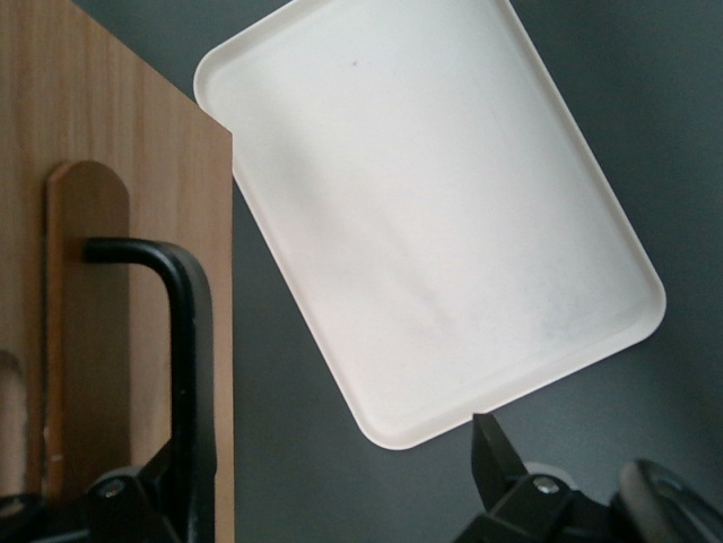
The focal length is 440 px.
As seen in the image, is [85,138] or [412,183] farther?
[412,183]

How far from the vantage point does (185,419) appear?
0.376ft

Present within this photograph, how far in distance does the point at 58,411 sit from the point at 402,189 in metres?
0.299

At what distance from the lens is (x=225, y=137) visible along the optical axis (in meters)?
0.234

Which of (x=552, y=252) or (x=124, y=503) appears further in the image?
(x=552, y=252)

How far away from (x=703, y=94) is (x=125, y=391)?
1.424ft

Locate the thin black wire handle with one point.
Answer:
(186, 339)

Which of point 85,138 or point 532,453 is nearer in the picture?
point 85,138

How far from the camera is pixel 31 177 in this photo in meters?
0.113

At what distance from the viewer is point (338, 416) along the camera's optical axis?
0.381m

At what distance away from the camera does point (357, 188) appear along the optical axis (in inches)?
14.70

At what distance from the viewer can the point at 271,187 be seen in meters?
0.381

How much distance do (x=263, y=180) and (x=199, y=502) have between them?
306 millimetres

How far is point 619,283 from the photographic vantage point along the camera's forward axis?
350mm

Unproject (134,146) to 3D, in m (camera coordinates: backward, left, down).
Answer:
(-0.156, 0.084, -0.045)

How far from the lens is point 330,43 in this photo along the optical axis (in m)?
0.373

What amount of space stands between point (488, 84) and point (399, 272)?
17.2cm

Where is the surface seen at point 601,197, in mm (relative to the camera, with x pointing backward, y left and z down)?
(-349, -190, -60)
